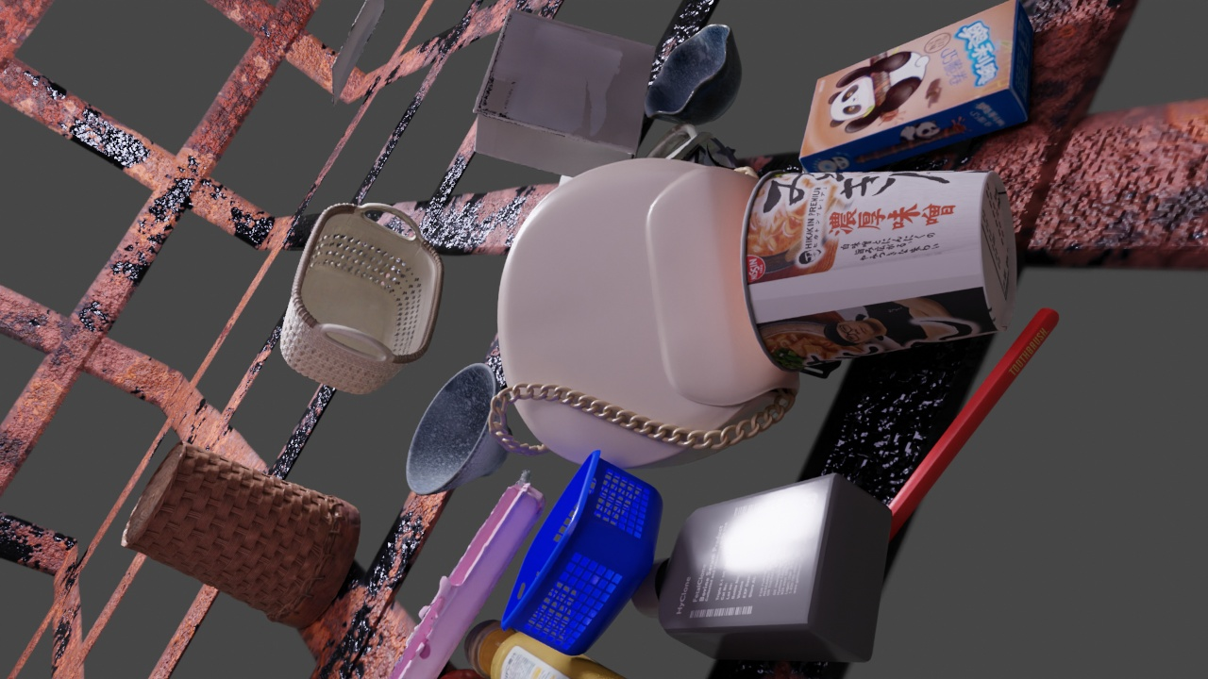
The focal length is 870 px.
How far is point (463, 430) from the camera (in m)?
0.799
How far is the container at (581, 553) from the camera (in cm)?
55.3
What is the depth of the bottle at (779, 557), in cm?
49.5
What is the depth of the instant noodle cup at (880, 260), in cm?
49.5
